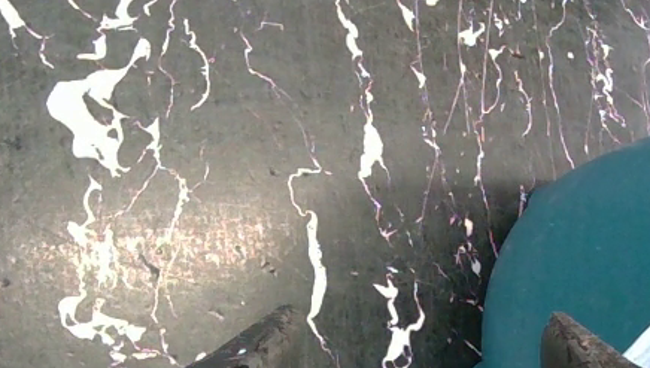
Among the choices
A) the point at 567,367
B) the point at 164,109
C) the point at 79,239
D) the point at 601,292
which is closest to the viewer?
the point at 567,367

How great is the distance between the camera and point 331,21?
1.082 ft

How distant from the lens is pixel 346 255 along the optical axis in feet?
1.002

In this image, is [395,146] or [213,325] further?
[395,146]

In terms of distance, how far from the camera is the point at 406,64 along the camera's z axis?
0.344 metres

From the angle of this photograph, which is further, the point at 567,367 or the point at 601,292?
the point at 601,292

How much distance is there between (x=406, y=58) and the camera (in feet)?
1.132

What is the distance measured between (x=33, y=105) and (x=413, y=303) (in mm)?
182

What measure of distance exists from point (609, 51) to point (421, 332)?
0.244 m

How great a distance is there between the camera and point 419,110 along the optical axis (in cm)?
34.2

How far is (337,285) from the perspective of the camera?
0.985ft

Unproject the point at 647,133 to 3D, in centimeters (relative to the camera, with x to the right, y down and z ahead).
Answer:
(22.4, -3.7, 42.5)

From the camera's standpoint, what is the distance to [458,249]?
0.334 m

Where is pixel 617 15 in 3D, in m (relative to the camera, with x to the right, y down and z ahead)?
(0.204, -0.118, 0.434)

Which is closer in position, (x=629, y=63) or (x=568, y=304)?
(x=568, y=304)

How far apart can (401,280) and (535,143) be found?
0.421ft

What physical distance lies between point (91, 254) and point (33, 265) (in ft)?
0.065

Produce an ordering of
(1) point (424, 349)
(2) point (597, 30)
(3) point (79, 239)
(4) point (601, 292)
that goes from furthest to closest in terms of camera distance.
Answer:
(2) point (597, 30) → (1) point (424, 349) → (3) point (79, 239) → (4) point (601, 292)

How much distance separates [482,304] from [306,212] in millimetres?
109

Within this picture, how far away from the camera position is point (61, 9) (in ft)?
0.905

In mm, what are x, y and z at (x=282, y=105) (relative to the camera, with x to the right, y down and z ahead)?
(-18, -36, 308)

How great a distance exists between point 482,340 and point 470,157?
0.328 ft

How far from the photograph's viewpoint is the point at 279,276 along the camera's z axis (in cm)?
28.9
